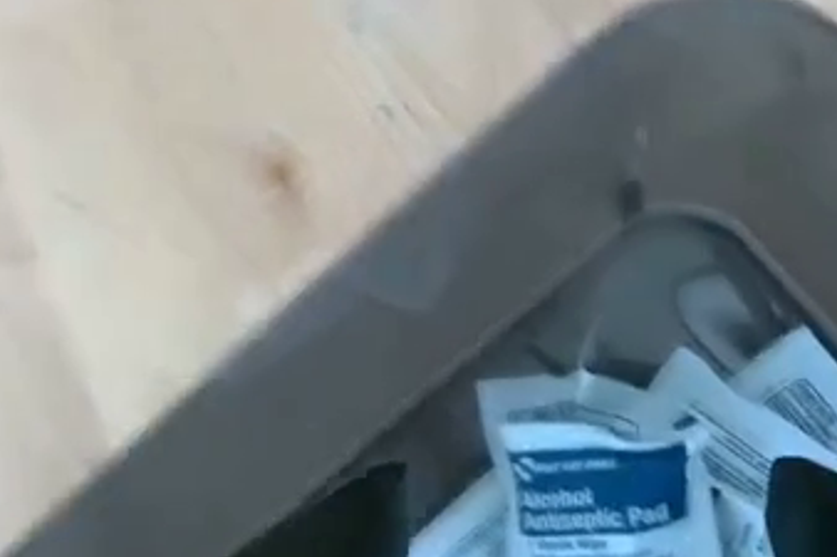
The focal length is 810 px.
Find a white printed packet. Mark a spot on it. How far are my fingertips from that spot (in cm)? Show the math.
Where the fingertips would meet: at (591, 485), depth ≈ 10.9 cm
White printed packet: at (612, 533), depth ≈ 16.5 cm
Forward = object depth - fingertip depth = 16.5 - 10.9 = 5.6 cm
Right of the fingertips ≈ 1.0 cm
Down from the fingertips ≈ 1.9 cm
Straight-line distance = sqrt(forward^2 + right^2 + down^2) = sqrt(5.6^2 + 1.0^2 + 1.9^2) = 6.0 cm
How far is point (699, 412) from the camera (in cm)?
17.4
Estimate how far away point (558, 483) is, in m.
0.166
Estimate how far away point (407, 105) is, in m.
0.201
